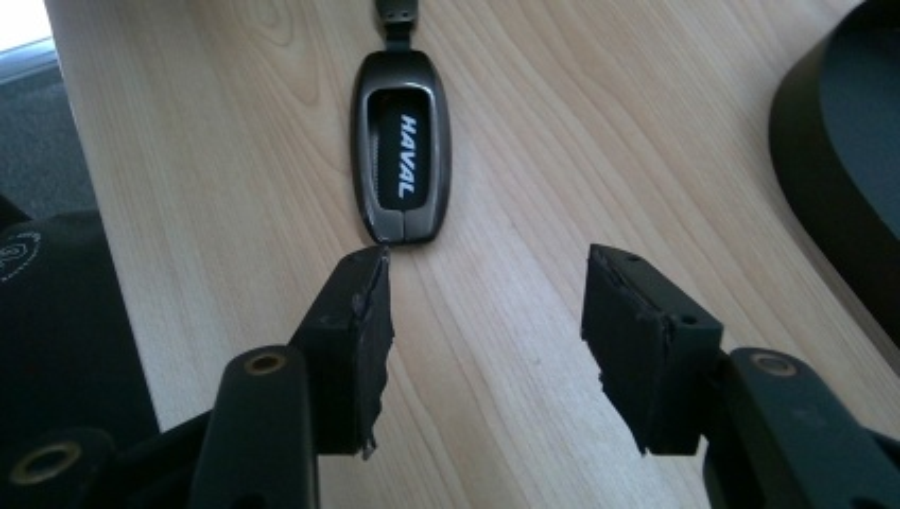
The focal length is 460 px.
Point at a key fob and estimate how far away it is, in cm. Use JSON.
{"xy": [402, 117], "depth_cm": 19.4}
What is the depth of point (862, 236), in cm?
17.5
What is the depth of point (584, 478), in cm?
16.4
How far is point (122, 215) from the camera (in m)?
0.191
